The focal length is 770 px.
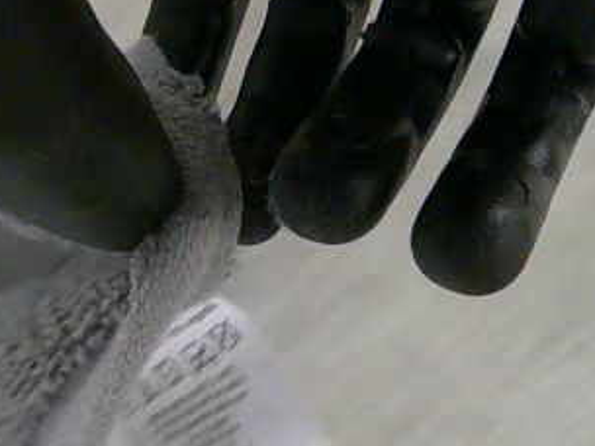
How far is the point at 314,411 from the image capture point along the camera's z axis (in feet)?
1.922

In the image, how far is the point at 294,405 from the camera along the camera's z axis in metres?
0.583

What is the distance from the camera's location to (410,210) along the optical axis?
576 mm

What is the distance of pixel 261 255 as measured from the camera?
607mm

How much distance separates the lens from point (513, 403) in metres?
0.546

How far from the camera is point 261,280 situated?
60.5cm

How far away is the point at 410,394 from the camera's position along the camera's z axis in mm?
566

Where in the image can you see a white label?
[220,403]
